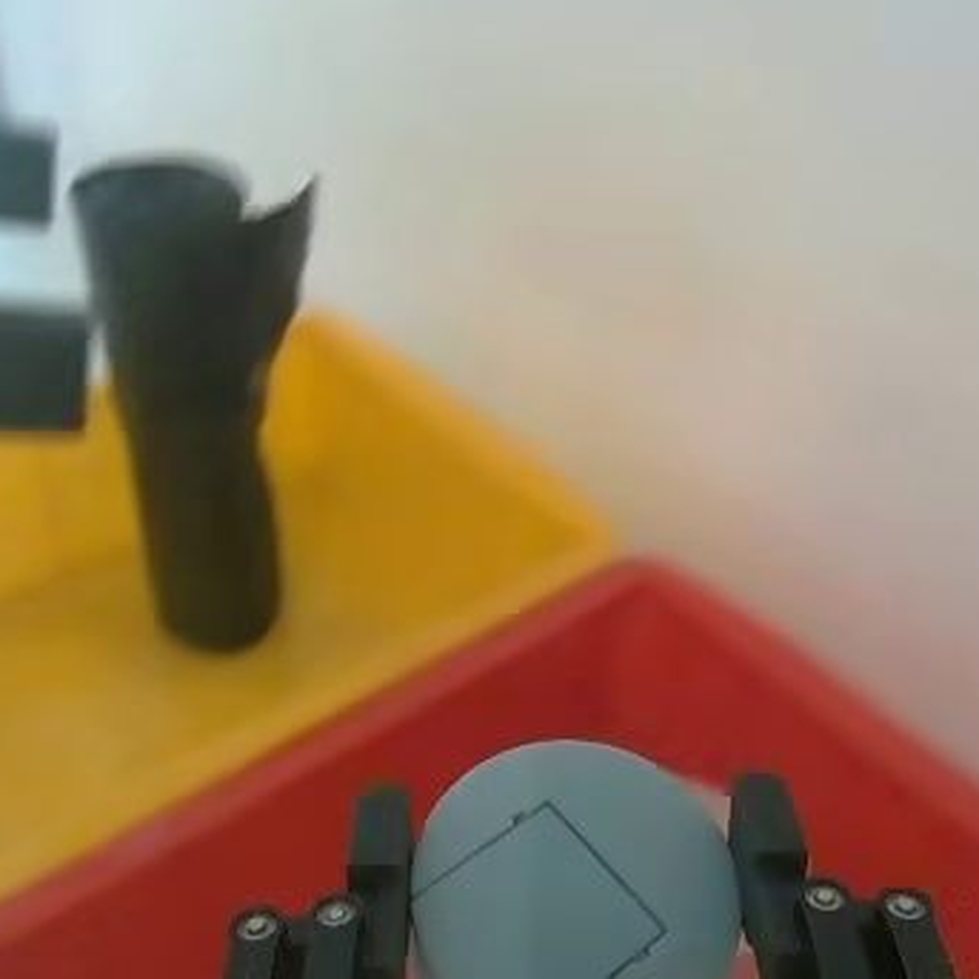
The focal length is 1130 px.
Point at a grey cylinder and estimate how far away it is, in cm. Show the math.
Pixel: (575, 911)
Opposite edges: (413, 908), (737, 885)
Span in the image = sqrt((737 - 413)^2 + (908 - 885)^2) = 325 px
Actual span ≈ 4.5 cm
Depth = focal length * actual span / span in the image = 1130 * 4.5 / 325 = 15.6 cm
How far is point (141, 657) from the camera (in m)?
0.38
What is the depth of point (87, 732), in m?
0.35
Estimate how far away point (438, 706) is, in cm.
29.6
